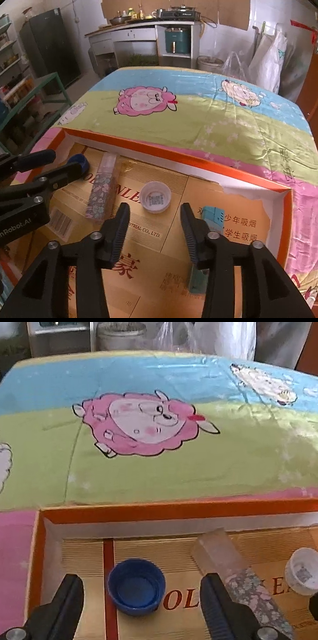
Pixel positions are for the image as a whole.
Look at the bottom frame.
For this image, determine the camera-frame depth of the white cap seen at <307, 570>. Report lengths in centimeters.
15.3 cm.
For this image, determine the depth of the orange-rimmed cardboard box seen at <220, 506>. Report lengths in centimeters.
15.7 cm.
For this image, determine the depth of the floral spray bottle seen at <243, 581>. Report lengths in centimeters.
13.7 cm.
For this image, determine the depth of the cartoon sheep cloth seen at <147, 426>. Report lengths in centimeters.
24.7 cm.
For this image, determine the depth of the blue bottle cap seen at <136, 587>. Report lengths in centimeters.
14.9 cm.
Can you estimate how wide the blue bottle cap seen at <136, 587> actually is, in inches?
1.2 in.
